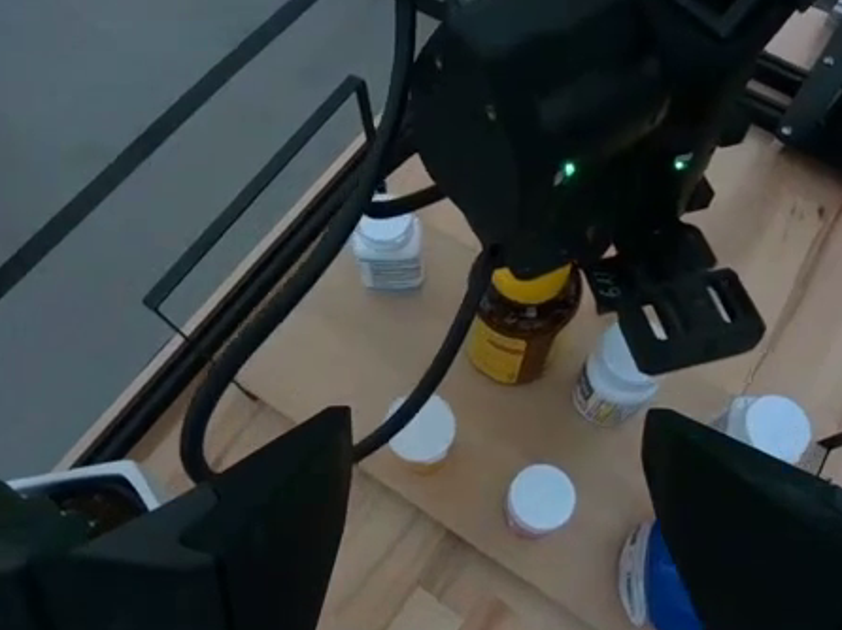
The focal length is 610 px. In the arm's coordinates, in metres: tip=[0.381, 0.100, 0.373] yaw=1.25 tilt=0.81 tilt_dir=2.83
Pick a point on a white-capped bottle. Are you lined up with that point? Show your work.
White-capped bottle: at (387, 238)
Where the gripper would land if it went straight down: (474, 589)
Error right in the picture ≈ -0.059 m
Error up in the picture ≈ 0.216 m
Picture right, in the arm's axes = (cos(yaw), sin(yaw)) = (cos(1.25), sin(1.25)) = (0.315, 0.949)
Picture up, in the arm's axes = (-sin(yaw), cos(yaw)) = (-0.949, 0.315)
Move = error right × picture right + error up × picture up = -0.059 × (0.315, 0.949) + 0.216 × (-0.949, 0.315) = (-0.224, 0.012) m
Target = tip + move = (0.381, 0.100) + (-0.224, 0.012) = (0.157, 0.112) m
Length of the move = √((-0.224)² + 0.012²) = 0.224 m
Lined up (within 0.02 m)? 0.224 ≥ 0.02, so no
